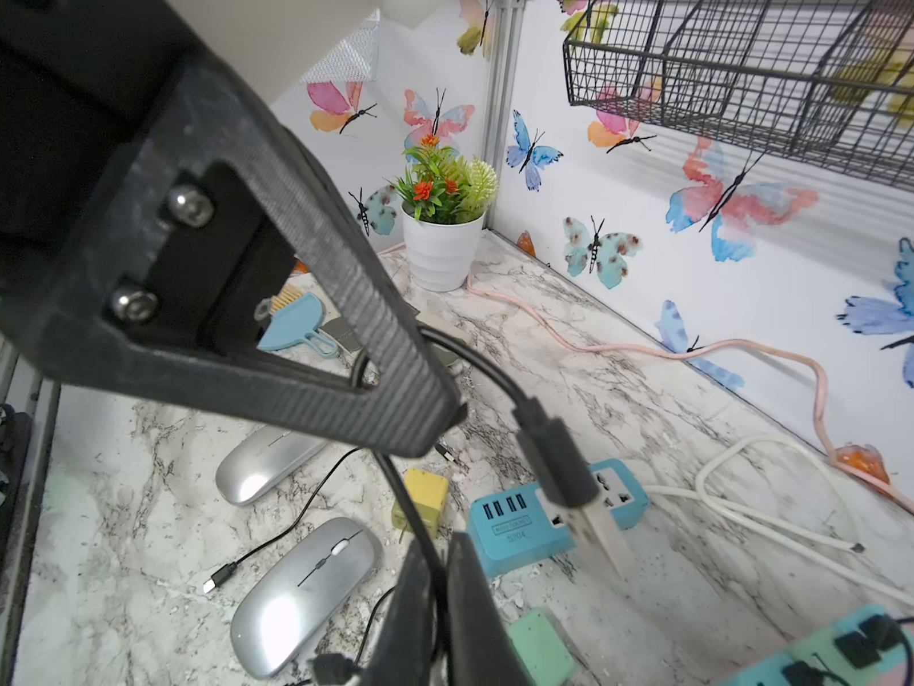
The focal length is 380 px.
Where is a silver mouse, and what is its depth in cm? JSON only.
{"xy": [295, 598], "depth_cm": 27.8}
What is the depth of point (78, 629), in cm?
28.0
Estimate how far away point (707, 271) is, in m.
0.500
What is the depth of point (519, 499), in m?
0.332
